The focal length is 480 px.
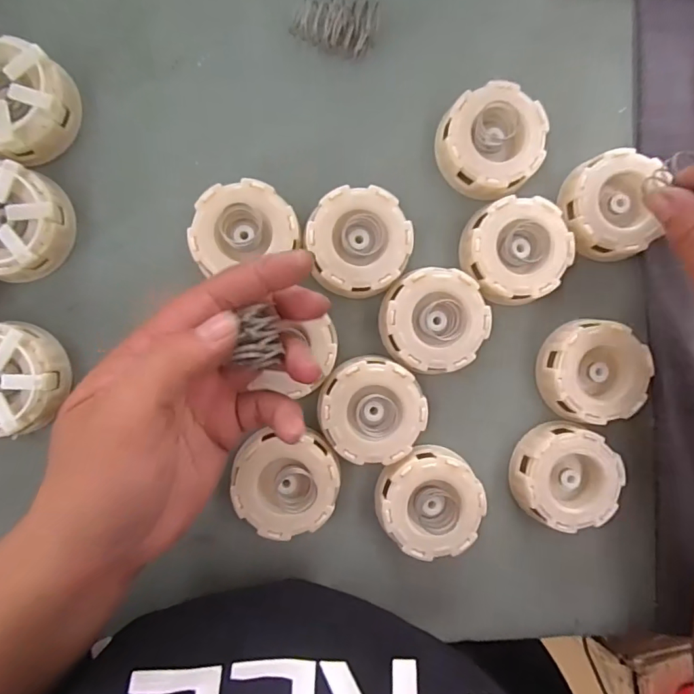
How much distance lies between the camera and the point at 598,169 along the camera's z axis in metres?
0.279

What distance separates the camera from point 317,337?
271 mm

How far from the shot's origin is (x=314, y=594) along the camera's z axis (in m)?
0.247

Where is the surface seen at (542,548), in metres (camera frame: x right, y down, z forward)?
(0.125, 0.129, 0.307)

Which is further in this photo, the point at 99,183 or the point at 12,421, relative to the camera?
the point at 99,183

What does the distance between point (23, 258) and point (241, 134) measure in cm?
13.8

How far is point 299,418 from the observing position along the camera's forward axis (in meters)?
0.220

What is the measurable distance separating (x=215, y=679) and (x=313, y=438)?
0.122 m

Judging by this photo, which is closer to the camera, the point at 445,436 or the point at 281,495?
the point at 281,495

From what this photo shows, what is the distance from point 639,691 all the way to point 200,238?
744 mm

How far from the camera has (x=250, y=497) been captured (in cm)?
26.8

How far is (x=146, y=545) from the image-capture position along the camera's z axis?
0.201m

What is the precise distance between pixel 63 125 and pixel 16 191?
0.046 metres

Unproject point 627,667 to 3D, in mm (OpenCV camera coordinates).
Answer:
(358, 410, 617)

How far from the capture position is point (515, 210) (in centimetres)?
27.8

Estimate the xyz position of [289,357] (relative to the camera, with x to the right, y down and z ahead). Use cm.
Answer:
(-2.7, 0.5, 22.4)

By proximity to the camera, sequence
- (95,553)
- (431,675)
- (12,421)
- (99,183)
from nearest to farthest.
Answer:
1. (95,553)
2. (431,675)
3. (12,421)
4. (99,183)

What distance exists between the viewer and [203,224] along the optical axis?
26.2 cm

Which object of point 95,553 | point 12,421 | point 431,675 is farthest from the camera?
point 12,421

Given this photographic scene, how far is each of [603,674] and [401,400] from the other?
625mm

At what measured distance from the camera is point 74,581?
185mm

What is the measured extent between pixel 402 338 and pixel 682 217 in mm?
150
